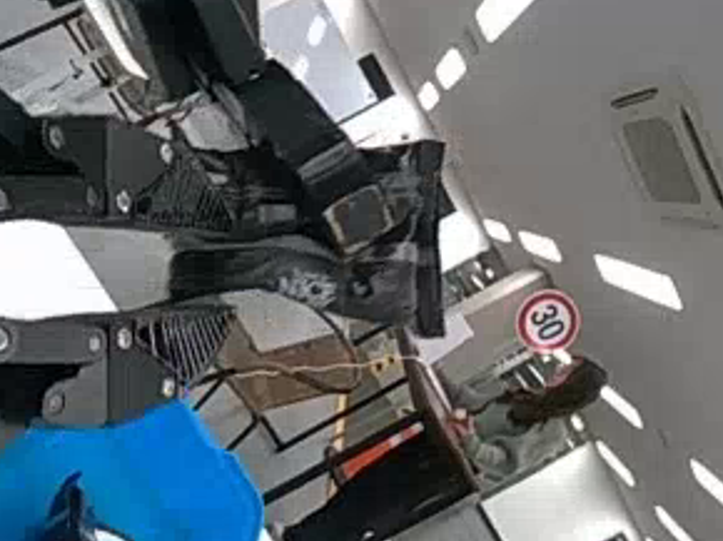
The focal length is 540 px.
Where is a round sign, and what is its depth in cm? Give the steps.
Pixel: (549, 315)
Edge pixels: (517, 321), (579, 321)
Size in the image = 579 - 517 = 62 px
True size ~ 42.3 cm
Distance from the camera = focal length * true size / size in the image = 540 * 42.3 / 62 = 368.4 cm
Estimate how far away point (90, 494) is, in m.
0.48
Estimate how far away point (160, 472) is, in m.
0.55
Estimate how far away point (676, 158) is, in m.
3.05
